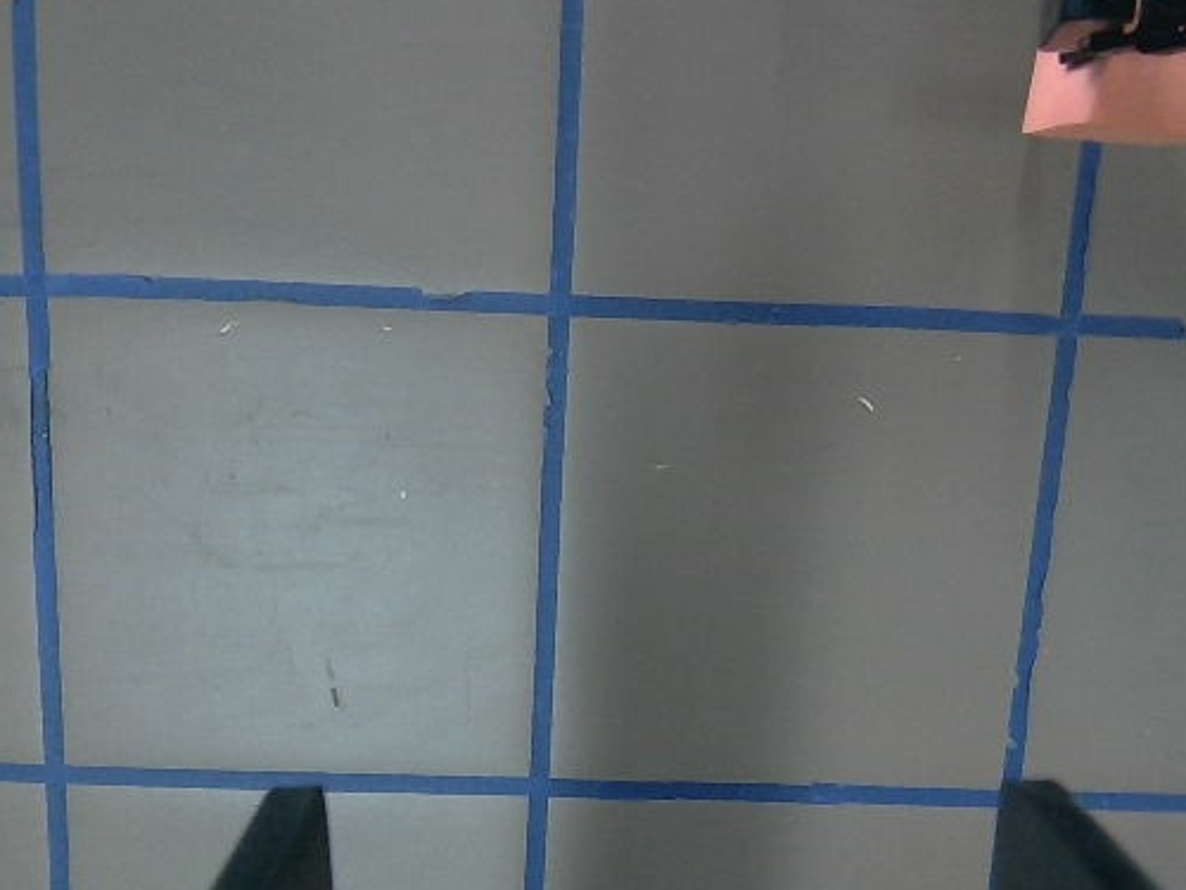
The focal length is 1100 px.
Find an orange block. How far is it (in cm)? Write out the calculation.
Position in the image: (1123, 98)
Endpoints: (1133, 54), (1136, 144)
Size in pixels = √((1136 − 1133)² + (144 − 54)²) = 90 px
Actual size ≈ 3.2 cm
Distance = focal length × actual size / size in pixels = 1100 × 3.2 / 90 = 39.1 cm
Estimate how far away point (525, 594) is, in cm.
53.5
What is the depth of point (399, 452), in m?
0.524
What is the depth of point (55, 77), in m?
0.494
